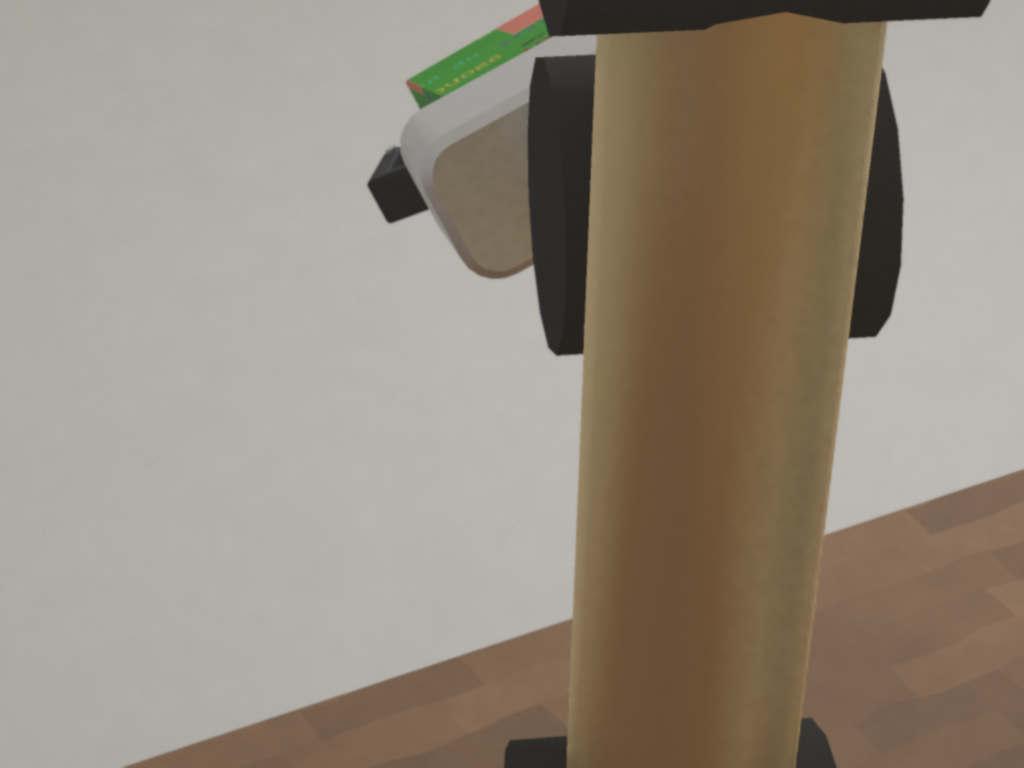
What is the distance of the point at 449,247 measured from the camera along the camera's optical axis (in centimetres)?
257.9

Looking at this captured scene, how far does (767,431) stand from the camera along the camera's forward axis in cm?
61.4

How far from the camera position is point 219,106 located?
2847mm

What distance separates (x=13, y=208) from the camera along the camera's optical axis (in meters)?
2.643

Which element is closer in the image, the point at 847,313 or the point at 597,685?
the point at 847,313

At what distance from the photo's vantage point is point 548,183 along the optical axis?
70.9cm

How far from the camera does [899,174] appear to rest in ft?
2.249

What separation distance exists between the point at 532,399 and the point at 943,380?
1.303 ft

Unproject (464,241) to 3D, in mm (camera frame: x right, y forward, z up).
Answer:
(-16, 829, 48)

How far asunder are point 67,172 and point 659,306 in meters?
2.191

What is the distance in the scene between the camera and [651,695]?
672mm

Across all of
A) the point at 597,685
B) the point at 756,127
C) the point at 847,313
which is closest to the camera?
the point at 756,127

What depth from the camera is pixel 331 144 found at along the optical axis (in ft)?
9.087

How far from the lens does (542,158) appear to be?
0.720 meters

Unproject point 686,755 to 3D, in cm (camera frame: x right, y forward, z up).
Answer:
(4.8, 68.3, -10.3)

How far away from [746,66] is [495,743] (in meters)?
0.503

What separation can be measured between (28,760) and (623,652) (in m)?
1.327

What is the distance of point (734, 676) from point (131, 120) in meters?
2.239

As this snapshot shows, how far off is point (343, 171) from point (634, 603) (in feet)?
6.868

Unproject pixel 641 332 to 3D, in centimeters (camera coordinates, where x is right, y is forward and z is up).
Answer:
(3.2, 60.2, 1.3)

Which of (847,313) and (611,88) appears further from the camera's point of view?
(847,313)

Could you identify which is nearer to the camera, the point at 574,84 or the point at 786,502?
the point at 786,502

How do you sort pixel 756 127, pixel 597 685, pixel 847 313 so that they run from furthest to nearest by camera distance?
pixel 597 685, pixel 847 313, pixel 756 127
